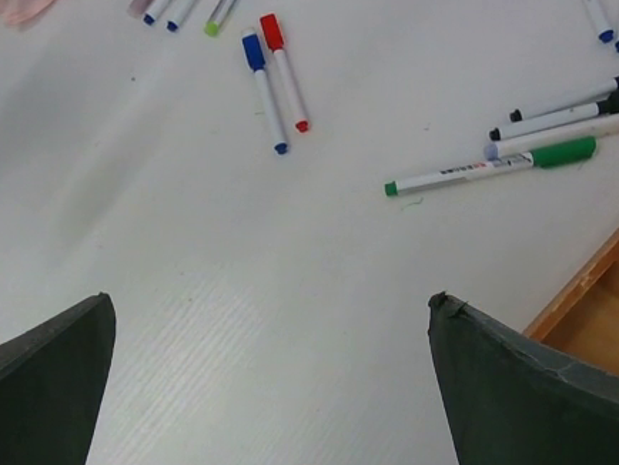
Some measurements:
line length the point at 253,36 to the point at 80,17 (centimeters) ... 16.9
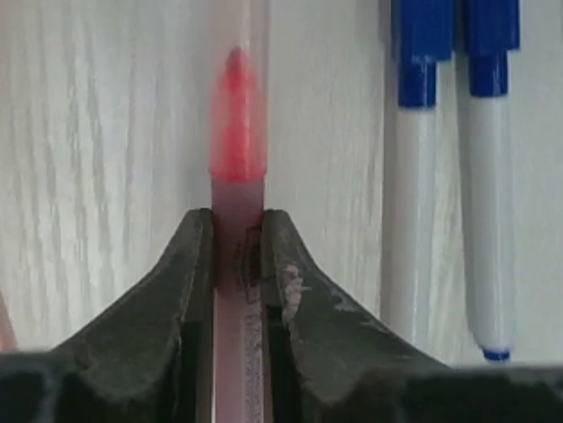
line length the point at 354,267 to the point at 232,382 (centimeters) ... 5.2
